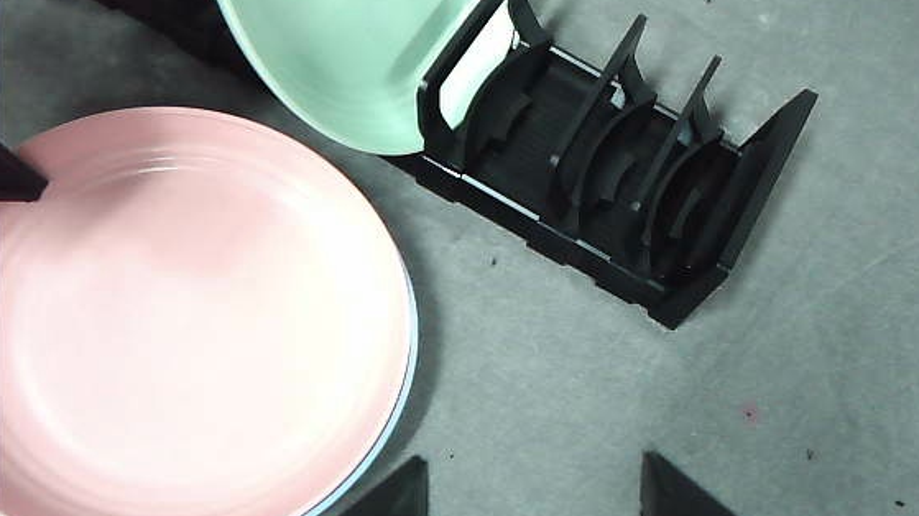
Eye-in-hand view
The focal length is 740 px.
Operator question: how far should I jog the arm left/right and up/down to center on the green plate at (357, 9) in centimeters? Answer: Adjust 8.8 centimeters to the left and 7.4 centimeters up.
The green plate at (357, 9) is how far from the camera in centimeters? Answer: Depth: 37.3 centimeters.
